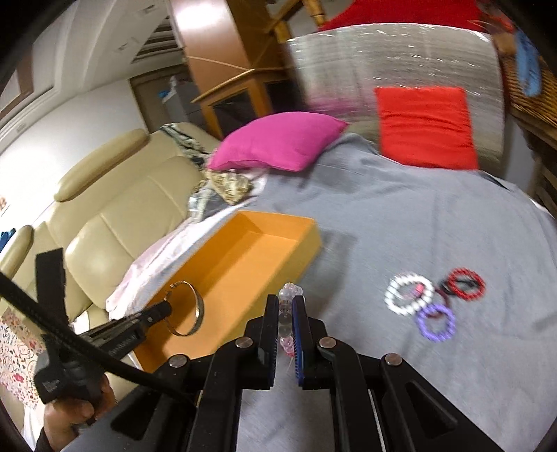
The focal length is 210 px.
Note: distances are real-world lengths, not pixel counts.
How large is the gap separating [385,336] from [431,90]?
3.004ft

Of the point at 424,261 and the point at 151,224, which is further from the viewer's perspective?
the point at 151,224

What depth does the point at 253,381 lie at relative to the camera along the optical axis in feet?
0.206

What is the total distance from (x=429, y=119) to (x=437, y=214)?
1.651ft

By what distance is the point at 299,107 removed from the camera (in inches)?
36.31

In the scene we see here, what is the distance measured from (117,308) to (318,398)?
2.047ft

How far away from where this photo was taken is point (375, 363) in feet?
0.215

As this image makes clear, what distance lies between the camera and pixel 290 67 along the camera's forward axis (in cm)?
78.0

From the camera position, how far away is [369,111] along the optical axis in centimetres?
78.9

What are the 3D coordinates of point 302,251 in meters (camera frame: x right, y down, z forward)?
(0.033, 0.010, 0.350)

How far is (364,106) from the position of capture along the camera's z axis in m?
0.782

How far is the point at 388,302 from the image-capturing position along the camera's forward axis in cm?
26.8

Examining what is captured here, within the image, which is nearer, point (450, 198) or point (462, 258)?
point (462, 258)

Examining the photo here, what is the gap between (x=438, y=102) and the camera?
52.0 centimetres

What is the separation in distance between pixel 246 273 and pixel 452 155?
2.551 feet

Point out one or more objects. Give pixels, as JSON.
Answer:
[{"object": "white bracelet", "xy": [409, 294]}]

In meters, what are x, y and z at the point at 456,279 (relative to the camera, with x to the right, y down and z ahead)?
(0.261, 0.051, 0.238)
